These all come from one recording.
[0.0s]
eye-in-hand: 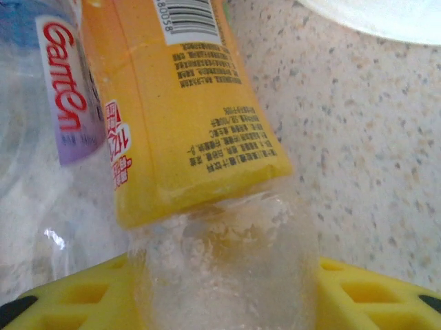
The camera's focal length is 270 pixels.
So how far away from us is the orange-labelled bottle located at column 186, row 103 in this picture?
Approx. 0.077 m
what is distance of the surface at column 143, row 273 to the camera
Approx. 0.070 m
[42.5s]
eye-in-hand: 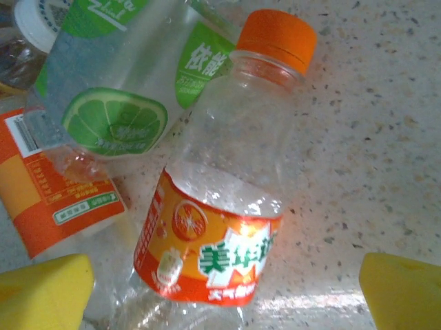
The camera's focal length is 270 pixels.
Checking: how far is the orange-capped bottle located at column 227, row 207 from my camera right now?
Approx. 0.094 m
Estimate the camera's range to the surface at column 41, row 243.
Approx. 0.137 m
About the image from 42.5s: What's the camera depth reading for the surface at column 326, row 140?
Approx. 0.122 m
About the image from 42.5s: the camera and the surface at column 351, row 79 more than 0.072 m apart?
Yes
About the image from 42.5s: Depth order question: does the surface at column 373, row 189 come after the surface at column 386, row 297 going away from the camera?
Yes
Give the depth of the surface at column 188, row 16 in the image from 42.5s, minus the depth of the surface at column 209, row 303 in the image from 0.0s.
0.028 m
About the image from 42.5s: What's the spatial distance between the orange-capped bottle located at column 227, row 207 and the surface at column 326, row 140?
Approx. 0.060 m
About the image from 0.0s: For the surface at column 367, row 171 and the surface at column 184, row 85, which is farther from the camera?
The surface at column 367, row 171
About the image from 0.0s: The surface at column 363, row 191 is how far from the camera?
Approx. 0.117 m
